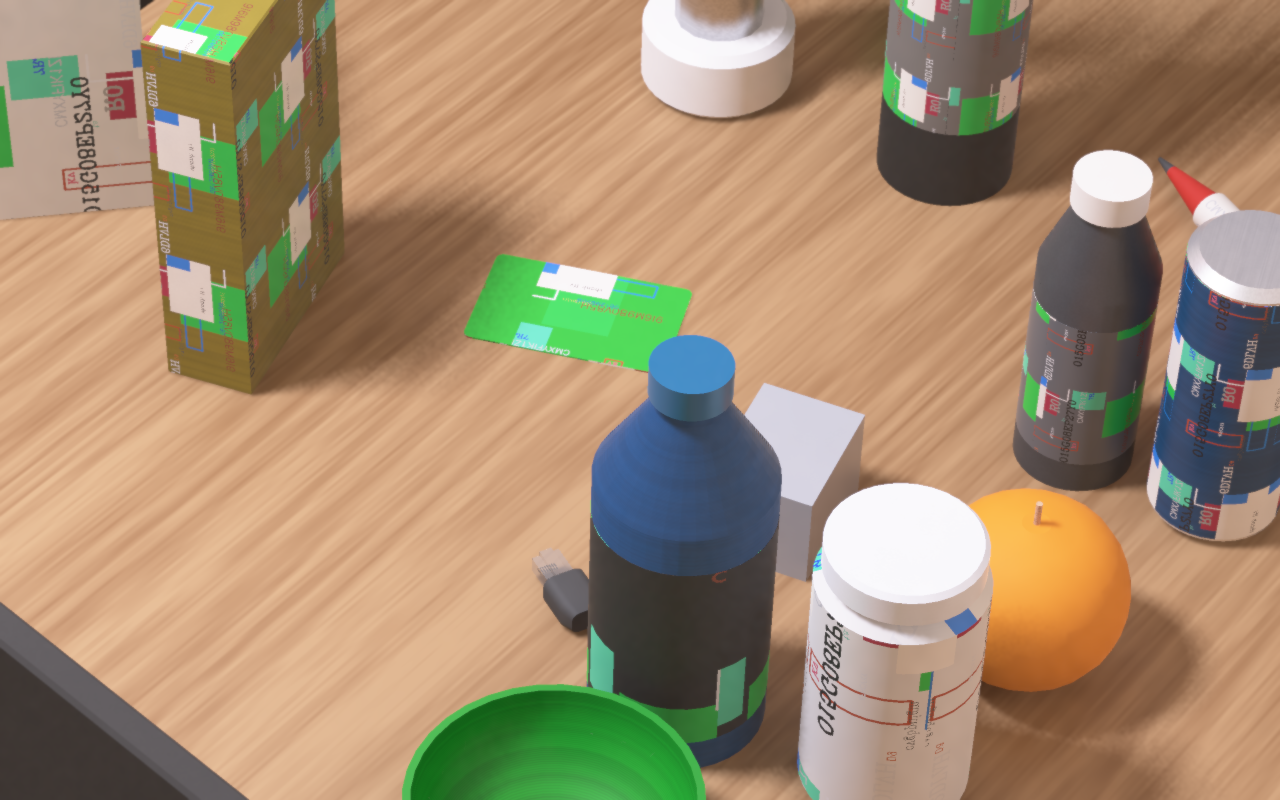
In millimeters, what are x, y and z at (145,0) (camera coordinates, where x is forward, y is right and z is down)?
(2029, -272, -219)

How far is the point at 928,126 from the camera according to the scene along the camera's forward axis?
1.578 metres

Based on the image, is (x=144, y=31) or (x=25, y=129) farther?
(x=144, y=31)

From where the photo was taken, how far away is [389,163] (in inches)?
63.67

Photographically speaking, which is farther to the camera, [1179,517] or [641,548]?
[1179,517]

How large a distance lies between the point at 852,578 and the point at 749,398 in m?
0.255

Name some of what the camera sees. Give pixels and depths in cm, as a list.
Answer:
- can (1223, 384): 140.0 cm

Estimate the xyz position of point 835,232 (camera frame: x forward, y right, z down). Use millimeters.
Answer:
(1591, 84, -72)

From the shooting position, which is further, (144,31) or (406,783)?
(144,31)

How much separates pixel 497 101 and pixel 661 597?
0.406 meters

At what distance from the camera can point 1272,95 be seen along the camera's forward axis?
1.668 m

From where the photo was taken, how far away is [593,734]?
53.01 inches

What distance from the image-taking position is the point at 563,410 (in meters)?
1.507

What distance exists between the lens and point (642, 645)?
132.6 cm

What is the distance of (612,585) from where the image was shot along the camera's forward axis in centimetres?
131.7

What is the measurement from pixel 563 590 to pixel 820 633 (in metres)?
0.151

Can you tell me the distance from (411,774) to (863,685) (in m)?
0.163

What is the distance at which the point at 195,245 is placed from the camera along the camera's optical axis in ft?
4.794
